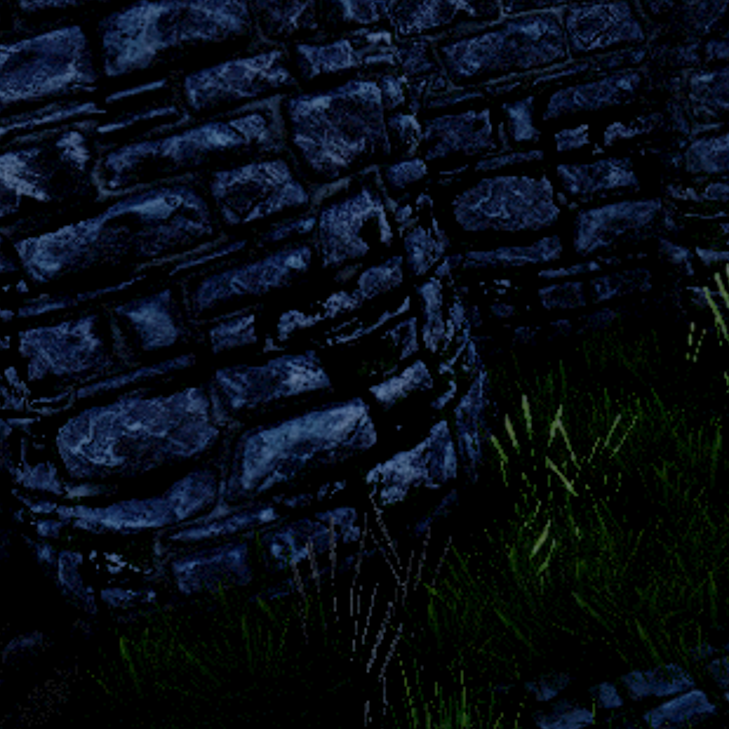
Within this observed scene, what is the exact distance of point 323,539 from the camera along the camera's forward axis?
569 cm

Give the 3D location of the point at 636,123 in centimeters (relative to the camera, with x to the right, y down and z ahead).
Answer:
(313, -281, 837)

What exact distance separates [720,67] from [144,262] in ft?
20.0

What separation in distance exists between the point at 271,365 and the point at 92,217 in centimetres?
163

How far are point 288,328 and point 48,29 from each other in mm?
2598

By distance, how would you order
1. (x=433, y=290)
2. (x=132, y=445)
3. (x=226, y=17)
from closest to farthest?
1. (x=226, y=17)
2. (x=132, y=445)
3. (x=433, y=290)

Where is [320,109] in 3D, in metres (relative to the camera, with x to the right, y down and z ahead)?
(-0.32, -1.86, 5.25)

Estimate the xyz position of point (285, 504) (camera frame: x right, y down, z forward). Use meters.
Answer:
(-0.58, 0.99, 5.71)

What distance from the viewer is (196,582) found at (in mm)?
5677

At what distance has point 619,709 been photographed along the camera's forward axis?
163 inches

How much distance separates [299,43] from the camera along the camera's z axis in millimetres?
5173

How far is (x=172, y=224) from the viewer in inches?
203

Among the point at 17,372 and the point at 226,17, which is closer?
the point at 226,17

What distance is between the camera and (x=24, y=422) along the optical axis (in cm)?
586

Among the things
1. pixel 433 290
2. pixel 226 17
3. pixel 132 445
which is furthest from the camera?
pixel 433 290

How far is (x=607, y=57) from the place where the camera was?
812 cm

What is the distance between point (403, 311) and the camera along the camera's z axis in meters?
5.97

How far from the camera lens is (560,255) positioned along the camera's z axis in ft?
29.4

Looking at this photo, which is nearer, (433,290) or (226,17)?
(226,17)

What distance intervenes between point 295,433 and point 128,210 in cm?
199

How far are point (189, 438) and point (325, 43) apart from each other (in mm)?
3098

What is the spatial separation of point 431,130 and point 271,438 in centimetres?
458
